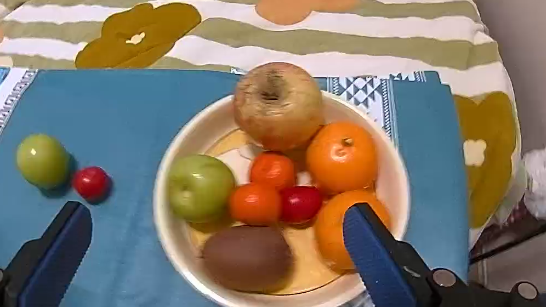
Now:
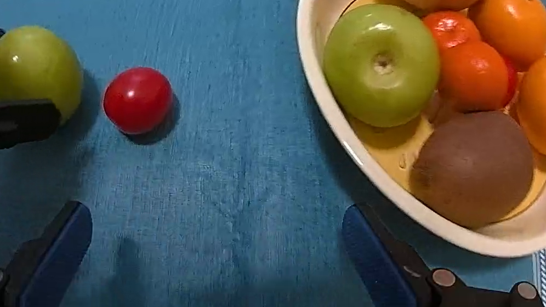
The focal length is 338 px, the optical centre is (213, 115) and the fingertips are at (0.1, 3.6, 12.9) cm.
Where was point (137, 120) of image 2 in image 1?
[88, 193]
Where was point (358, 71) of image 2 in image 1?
[173, 193]
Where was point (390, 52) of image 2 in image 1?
[190, 186]
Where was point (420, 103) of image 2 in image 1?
[205, 215]
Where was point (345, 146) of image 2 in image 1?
[157, 230]
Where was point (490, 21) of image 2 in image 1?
[310, 160]
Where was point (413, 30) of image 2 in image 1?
[208, 174]
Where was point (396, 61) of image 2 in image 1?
[193, 191]
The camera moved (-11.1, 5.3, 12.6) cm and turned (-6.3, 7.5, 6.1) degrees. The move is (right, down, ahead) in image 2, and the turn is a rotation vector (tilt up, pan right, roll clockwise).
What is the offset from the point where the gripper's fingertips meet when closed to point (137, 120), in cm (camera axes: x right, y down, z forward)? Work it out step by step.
In image 1: (88, 193)
Lens distortion: too large to triangulate
Depth by eye ≈ 14.9 cm
Right of the camera ≈ -3.5 cm
Down from the camera ≈ 0.2 cm
Offset = (right, down, depth) - fingertips = (-3.5, 0.2, 14.9) - (0.1, 3.6, 12.9) = (-3.6, -3.4, 2.0) cm
Between the fingers? no
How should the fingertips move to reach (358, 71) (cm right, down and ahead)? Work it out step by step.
In image 1: (173, 193)
Lens distortion: large, but it mostly cancels out here
Without the rotation = (173, 193) rotated by (6.3, -7.5, -6.1) degrees = (135, 162)
Disparity in x = 135 - 358 = -223 px
Pixels from centre = 135 - 213 = -78 px
Depth = (focal length × move right - pixels from centre × move ahead) / disparity = (338 × (-11.1) - (-78) × 12.6) / (-223) = (-3751.8 - (-982.8)) / (-223) = -2769 / (-223) = 12.4 cm
Right of the camera ≈ 5.7 cm
Down from the camera ≈ -1.7 cm
Offset = (right, down, depth) - fingertips = (5.7, -1.7, 12.4) - (0.1, 3.6, 12.9) = (5.6, -5.3, -0.5) cm
Between the fingers? no
